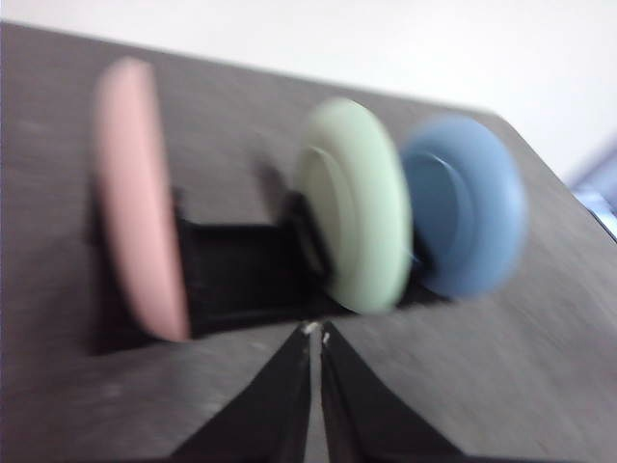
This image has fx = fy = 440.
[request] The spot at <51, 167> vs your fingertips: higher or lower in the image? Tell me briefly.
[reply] In the image, the spot at <51, 167> appears higher than the fingertips.
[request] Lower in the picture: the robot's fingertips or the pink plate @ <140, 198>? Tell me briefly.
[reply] In the picture, the robot's fingertips appear lower than the pink plate @ <140, 198>.
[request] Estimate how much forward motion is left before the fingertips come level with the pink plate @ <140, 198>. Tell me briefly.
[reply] The pink plate @ <140, 198>: 11.6cm.
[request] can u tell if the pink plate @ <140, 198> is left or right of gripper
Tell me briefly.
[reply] Confirmed: left.
